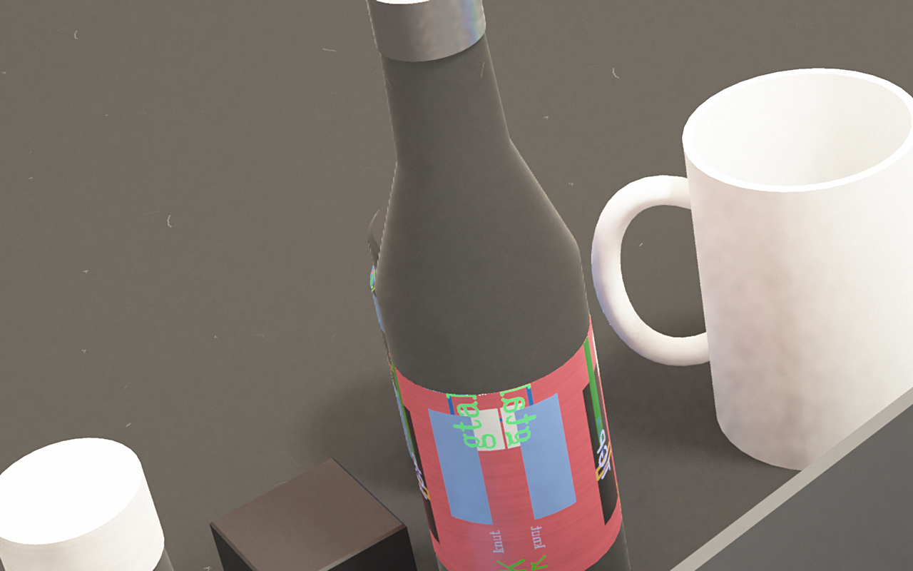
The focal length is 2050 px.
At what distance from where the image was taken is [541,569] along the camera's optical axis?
2.021ft

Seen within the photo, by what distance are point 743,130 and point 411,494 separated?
173mm

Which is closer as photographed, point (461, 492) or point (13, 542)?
point (13, 542)

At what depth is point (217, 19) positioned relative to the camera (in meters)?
1.078

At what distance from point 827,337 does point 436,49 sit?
202mm

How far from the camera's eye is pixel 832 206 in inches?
25.30

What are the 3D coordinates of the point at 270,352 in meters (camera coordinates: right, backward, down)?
(-0.074, -0.817, 0.027)

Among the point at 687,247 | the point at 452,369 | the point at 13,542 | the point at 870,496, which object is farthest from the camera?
the point at 687,247

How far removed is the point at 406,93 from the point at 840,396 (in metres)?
0.217

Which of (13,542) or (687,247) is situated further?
(687,247)

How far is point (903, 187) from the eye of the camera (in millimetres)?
653

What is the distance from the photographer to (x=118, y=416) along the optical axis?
79.8cm

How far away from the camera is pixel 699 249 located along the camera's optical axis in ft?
2.257

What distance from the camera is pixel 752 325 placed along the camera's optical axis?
678mm

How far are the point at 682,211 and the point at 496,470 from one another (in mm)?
283

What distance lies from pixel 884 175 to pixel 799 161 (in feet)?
0.254

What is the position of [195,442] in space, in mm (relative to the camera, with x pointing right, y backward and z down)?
(-99, -776, 59)

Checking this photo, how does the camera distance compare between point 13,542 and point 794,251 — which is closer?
point 13,542

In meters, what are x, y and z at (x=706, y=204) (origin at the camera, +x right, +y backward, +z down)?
(0.081, -0.666, -0.026)

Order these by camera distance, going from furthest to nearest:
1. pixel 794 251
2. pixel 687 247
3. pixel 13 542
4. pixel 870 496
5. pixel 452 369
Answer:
pixel 687 247 > pixel 794 251 > pixel 452 369 > pixel 870 496 > pixel 13 542

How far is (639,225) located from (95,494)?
494 mm

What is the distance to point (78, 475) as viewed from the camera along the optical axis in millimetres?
385

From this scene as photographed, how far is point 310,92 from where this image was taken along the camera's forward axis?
0.993 metres
